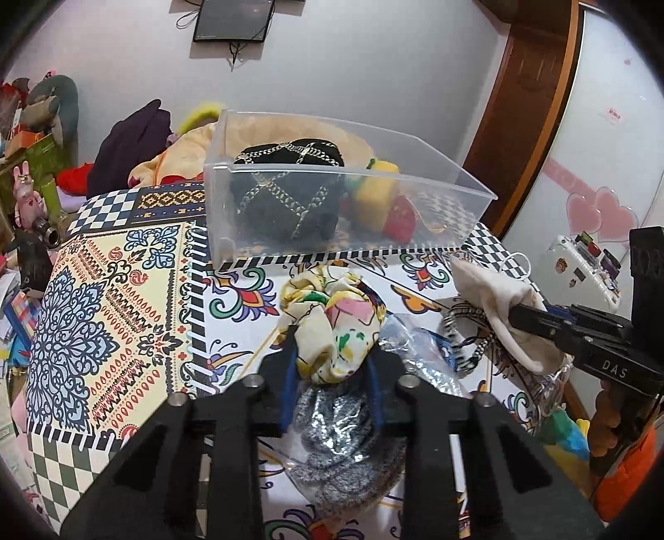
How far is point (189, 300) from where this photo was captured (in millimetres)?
144

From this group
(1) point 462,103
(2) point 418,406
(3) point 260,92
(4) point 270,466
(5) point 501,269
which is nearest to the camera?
(2) point 418,406

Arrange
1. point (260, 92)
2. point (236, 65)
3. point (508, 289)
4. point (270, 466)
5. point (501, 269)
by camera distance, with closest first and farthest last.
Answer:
point (270, 466) < point (508, 289) < point (501, 269) < point (236, 65) < point (260, 92)

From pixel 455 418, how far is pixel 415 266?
168 mm

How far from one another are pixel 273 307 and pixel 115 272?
129 mm

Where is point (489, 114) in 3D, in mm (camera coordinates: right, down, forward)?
(1403, -1372, 1644)

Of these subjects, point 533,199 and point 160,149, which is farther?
point 533,199

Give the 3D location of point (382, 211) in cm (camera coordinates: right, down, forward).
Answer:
(3.7, -4.2, 18.5)

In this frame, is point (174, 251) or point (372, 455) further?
point (174, 251)

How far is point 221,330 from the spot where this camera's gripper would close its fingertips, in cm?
6.5

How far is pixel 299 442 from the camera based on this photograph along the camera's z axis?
0.09 meters

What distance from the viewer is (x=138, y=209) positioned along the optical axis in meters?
0.19

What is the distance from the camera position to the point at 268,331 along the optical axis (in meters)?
0.14

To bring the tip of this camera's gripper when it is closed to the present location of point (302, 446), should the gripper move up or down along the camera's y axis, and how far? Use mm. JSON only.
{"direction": "down", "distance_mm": 43}

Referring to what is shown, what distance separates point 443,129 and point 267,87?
1.48 m

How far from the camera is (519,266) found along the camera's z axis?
0.28 meters

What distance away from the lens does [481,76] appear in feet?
4.87

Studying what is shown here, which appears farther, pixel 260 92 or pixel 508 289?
pixel 260 92

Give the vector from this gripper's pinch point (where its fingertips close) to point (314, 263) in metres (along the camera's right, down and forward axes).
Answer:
(-0.013, -0.038, 0.064)

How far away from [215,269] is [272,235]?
4.8 centimetres

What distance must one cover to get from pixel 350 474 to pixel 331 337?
0.201 feet

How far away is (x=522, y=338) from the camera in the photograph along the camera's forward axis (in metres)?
0.15

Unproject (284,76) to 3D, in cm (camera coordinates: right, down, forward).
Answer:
(-28.4, -112.2, 117.1)

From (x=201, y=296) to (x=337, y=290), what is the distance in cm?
9.3

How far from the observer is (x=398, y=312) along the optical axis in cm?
17.7

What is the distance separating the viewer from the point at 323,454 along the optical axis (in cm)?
8.5

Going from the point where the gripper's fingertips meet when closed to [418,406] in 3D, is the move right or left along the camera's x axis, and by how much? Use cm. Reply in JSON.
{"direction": "right", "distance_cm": 2.6}
